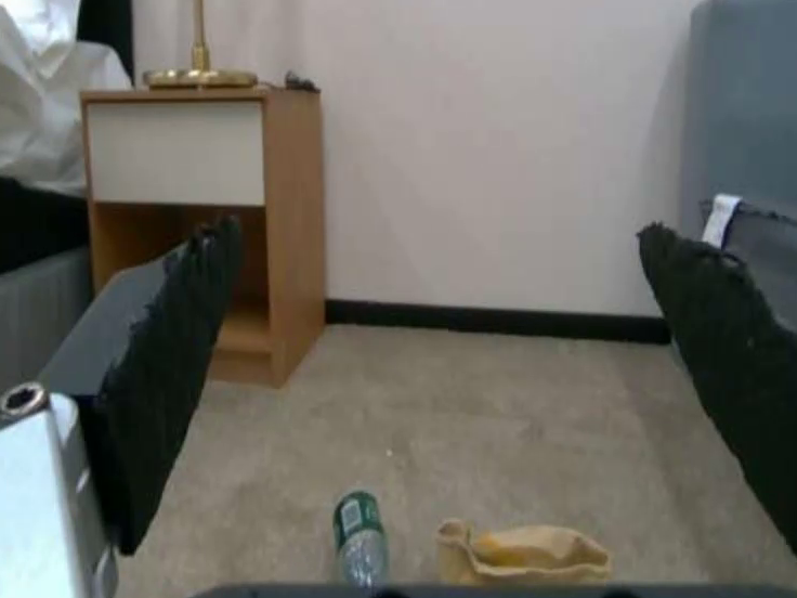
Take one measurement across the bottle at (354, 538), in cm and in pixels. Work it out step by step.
Physical span: about 5.8 cm
Opposite edges: (335, 541), (385, 535)
Span in pixels = sqrt((385 - 335)^2 + (541 - 535)^2) = 50 px
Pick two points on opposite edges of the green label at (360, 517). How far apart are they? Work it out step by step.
Physical span: about 5.7 cm
Opposite edges: (333, 523), (380, 513)
Span in pixels = sqrt((380 - 333)^2 + (523 - 513)^2) = 48 px
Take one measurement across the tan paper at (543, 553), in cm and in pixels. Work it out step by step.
Physical span: about 18.6 cm
Opposite edges: (437, 552), (608, 554)
Span in pixels = sqrt((608 - 437)^2 + (554 - 552)^2) = 171 px
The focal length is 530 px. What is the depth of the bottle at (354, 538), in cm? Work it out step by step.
Distance = focal length * physical span / span in pixels = 530 * 5.8 / 50 = 61.5 cm
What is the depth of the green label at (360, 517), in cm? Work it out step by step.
Distance = focal length * physical span / span in pixels = 530 * 5.7 / 48 = 62.9 cm
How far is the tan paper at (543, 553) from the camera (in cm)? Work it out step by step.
Distance = focal length * physical span / span in pixels = 530 * 18.6 / 171 = 57.6 cm
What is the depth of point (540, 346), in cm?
122.3
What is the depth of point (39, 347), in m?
1.019
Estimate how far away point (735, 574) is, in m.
0.636
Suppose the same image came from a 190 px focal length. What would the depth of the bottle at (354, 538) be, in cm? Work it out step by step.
Distance = focal length * physical span / span in pixels = 190 * 5.8 / 50 = 22.0 cm
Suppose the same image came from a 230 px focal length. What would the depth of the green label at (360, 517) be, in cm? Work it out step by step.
Distance = focal length * physical span / span in pixels = 230 * 5.7 / 48 = 27.3 cm
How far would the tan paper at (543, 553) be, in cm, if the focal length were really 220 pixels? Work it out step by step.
Distance = focal length * physical span / span in pixels = 220 * 18.6 / 171 = 23.9 cm
